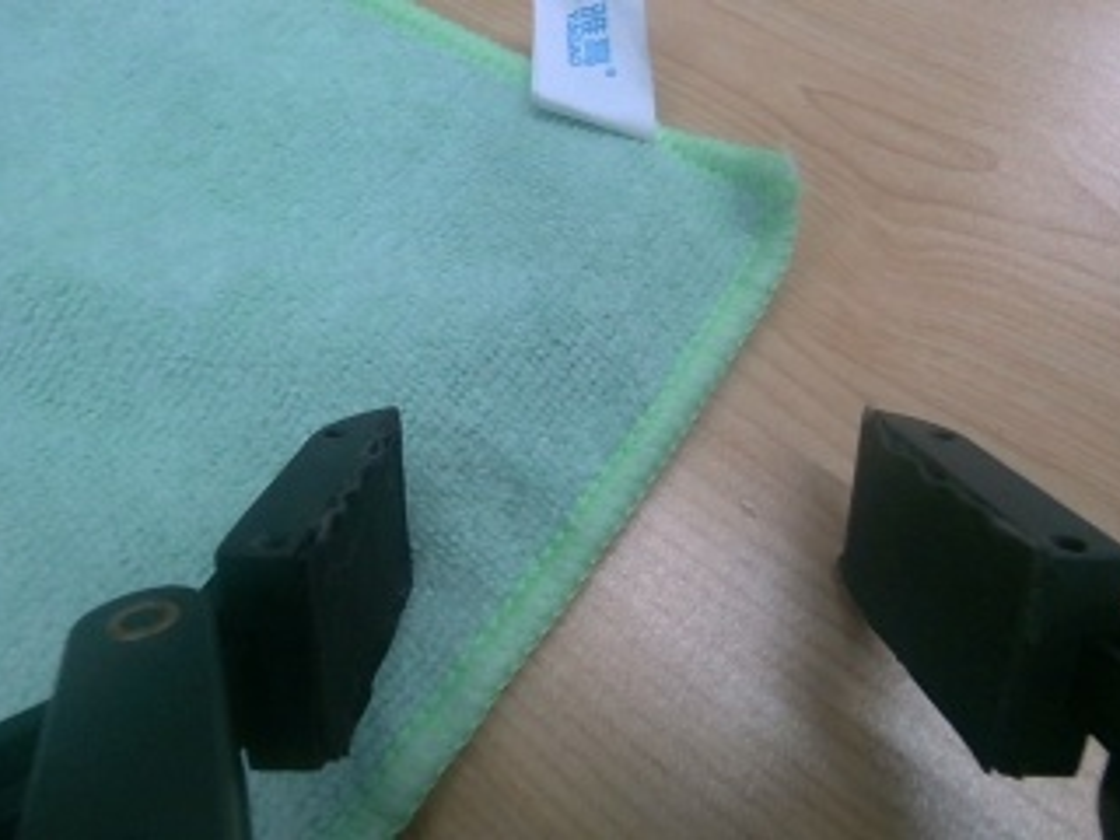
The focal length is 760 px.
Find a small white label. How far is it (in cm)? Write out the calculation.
Pixel: (593, 54)
Edges: (533, 70), (649, 70)
Size in pixels = 649 - 533 = 116 px
Physical size: about 2.2 cm
Depth = focal length * physical size / size in pixels = 760 * 2.2 / 116 = 14.4 cm
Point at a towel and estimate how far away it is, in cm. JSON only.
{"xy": [215, 222], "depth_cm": 11.9}
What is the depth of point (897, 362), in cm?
12.0
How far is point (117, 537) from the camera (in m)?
0.093
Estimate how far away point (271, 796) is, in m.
0.082
